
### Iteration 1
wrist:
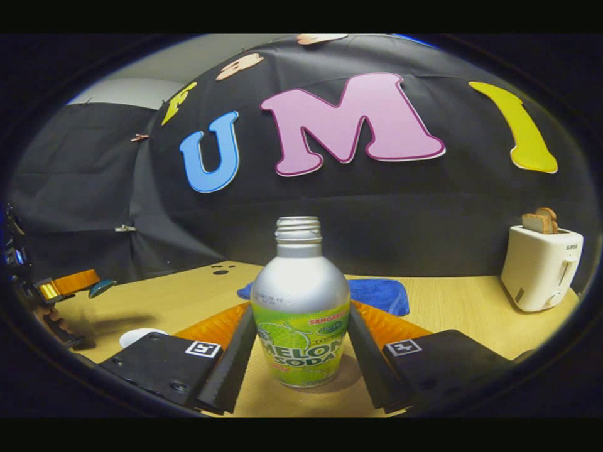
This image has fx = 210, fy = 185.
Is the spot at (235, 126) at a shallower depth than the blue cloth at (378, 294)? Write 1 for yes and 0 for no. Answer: 0
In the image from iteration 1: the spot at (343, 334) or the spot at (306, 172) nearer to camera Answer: the spot at (343, 334)
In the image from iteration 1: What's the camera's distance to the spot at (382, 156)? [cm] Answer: approximately 37.2 cm

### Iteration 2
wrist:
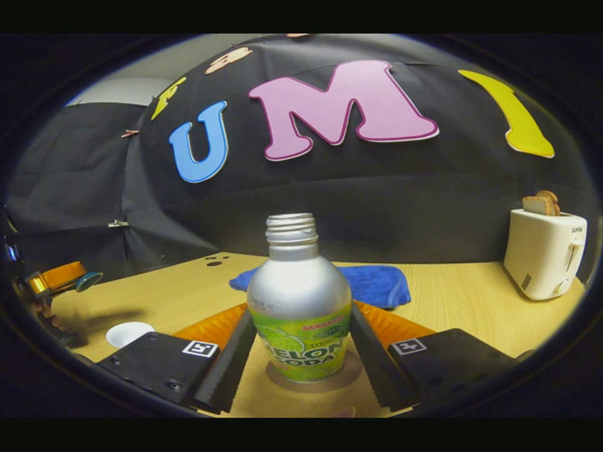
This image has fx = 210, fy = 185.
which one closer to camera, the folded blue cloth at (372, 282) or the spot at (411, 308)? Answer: the spot at (411, 308)
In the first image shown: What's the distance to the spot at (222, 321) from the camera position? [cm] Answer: approximately 10.6 cm
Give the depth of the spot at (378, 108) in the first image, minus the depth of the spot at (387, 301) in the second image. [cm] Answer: 8.5 cm
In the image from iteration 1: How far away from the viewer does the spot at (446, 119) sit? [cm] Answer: approximately 27.8 cm
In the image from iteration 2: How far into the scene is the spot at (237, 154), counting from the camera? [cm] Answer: approximately 49.8 cm
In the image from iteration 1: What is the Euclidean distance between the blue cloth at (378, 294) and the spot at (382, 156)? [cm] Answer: approximately 31.5 cm
